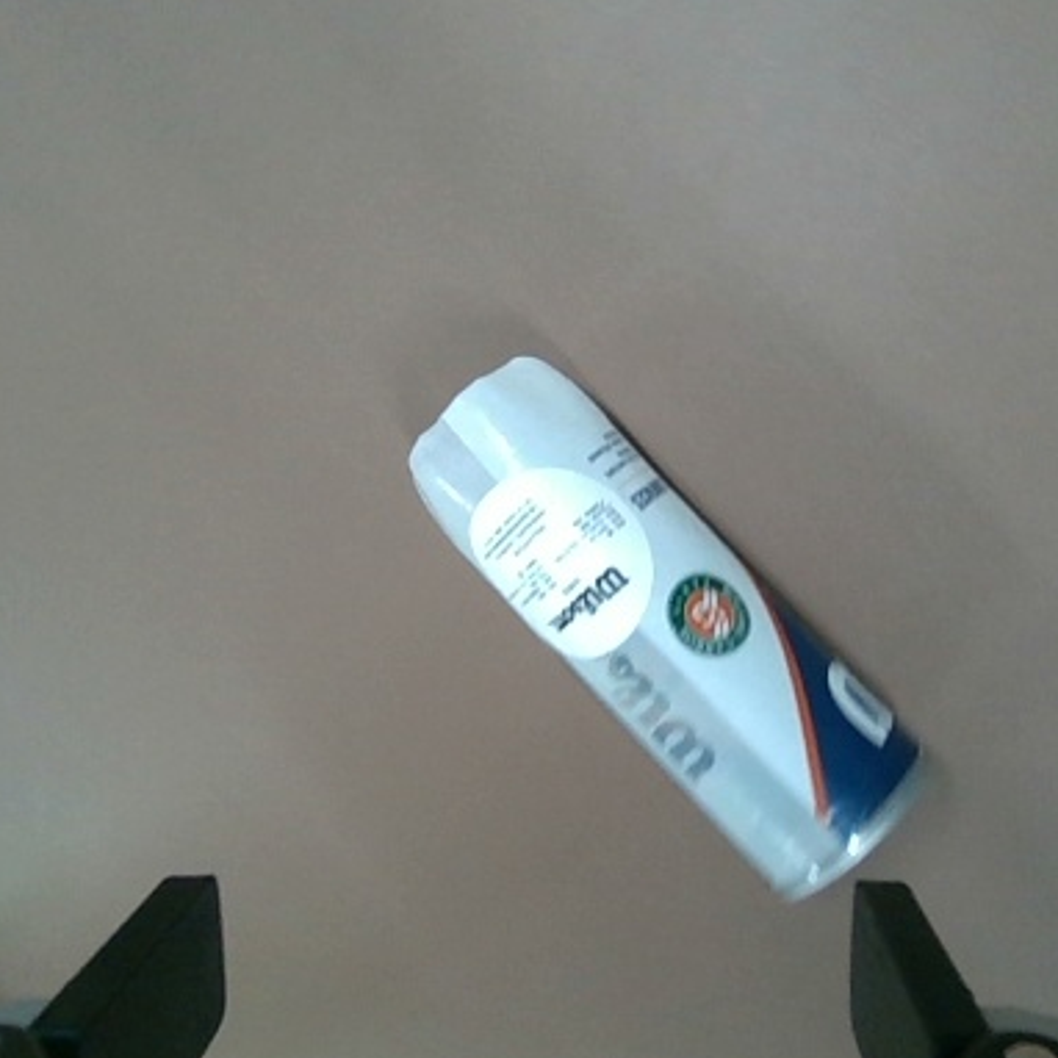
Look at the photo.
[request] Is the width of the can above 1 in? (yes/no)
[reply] yes
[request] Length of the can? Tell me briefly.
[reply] It's about 8.2 in long.
